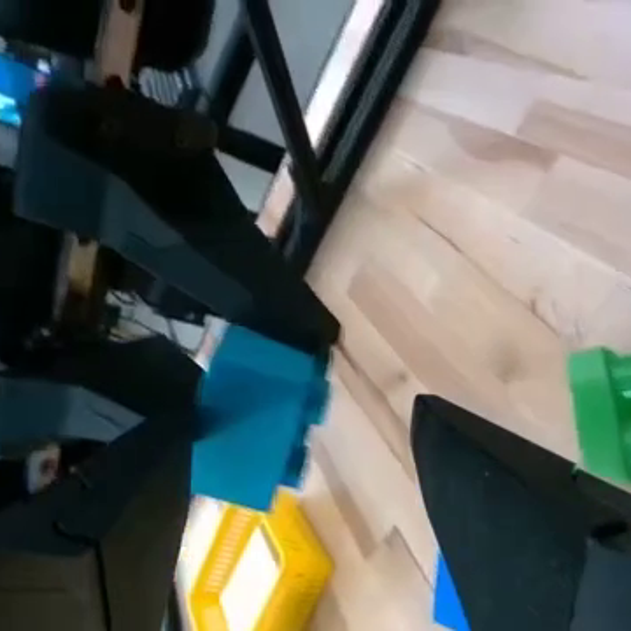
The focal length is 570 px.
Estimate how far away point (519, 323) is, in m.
0.352
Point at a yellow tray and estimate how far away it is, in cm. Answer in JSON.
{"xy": [279, 528], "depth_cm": 46.7}
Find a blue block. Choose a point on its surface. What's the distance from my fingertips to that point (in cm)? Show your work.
Where the fingertips would meet: pixel (304, 420), depth ≈ 11.0 cm
Blue block: pixel (265, 388), depth ≈ 10.7 cm
Ahead = object depth − fingertip depth = 10.7 − 11.0 = -0.3 cm
Right of the fingertips ≈ -0.8 cm
Down from the fingertips ≈ -0.6 cm
Distance = √(ahead² + right² + down²) = √((-0.3)² + (-0.8)² + (-0.6)²) = 1.0 cm
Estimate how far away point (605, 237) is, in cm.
31.4
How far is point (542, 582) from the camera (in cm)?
6.7
